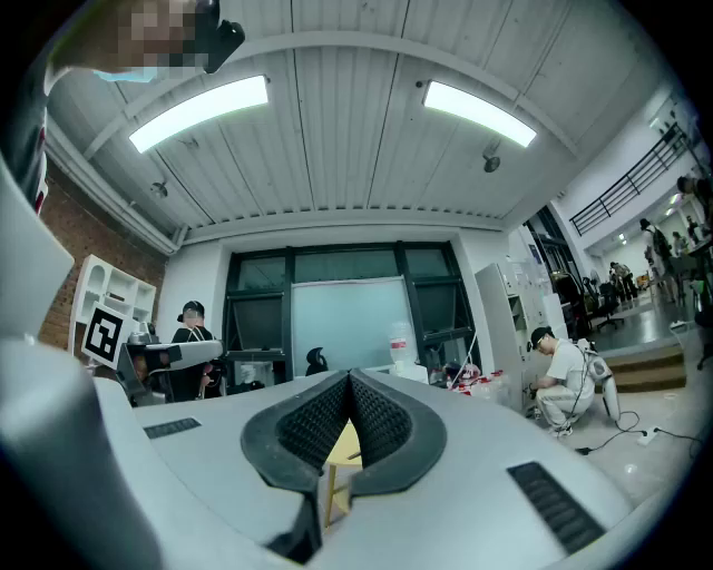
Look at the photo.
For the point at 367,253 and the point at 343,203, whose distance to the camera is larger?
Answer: point at 367,253
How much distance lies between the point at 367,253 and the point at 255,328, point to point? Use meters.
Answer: 1.93
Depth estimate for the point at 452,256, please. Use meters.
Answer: 2.50
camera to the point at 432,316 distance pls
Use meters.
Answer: 2.35
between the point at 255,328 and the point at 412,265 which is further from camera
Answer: point at 412,265
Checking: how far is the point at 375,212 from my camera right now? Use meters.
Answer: 2.17
